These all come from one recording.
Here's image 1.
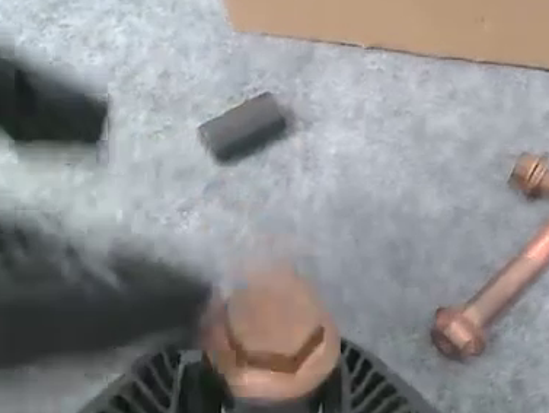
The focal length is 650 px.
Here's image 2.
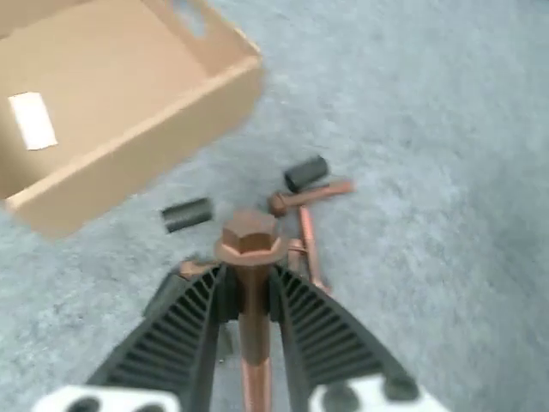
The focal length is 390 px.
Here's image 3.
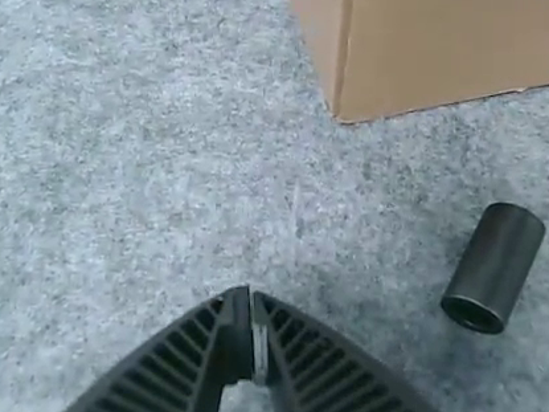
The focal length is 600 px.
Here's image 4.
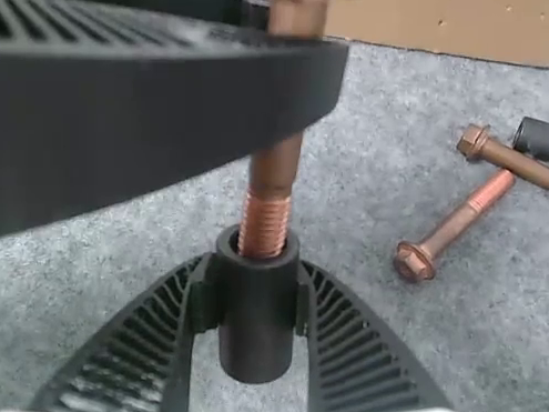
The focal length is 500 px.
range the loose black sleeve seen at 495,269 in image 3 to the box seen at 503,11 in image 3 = 74 millimeters
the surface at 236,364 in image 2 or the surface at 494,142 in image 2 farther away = The surface at 494,142 in image 2
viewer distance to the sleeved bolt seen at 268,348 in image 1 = 107 millimeters
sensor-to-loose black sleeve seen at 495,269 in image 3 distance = 161 millimeters
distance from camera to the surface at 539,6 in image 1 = 260 millimeters
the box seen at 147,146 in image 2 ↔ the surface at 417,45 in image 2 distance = 305 millimeters
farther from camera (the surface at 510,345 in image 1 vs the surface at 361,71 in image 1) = The surface at 361,71 in image 1
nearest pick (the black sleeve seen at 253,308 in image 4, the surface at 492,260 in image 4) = The black sleeve seen at 253,308 in image 4
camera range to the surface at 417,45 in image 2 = 405 millimeters
